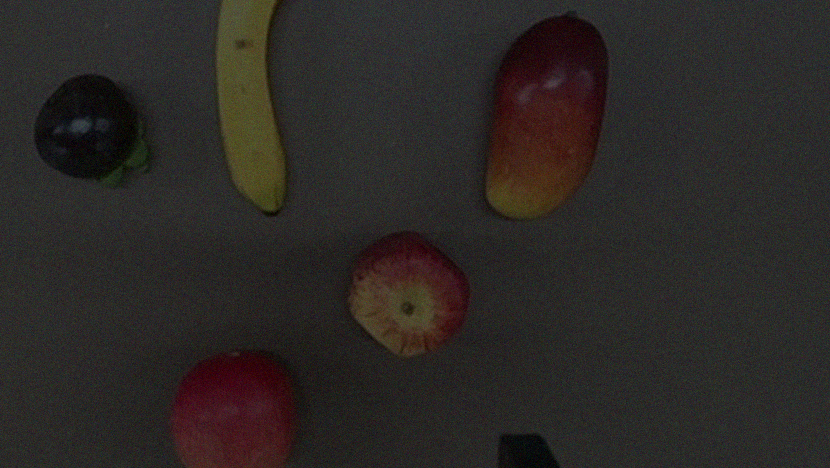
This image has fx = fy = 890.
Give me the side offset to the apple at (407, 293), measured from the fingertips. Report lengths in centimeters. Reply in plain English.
Roughly 7.1 centimeters right.
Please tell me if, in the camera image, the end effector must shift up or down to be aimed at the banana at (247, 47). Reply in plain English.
Shift up.
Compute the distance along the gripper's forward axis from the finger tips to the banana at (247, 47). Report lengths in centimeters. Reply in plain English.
About 36.2 centimeters.
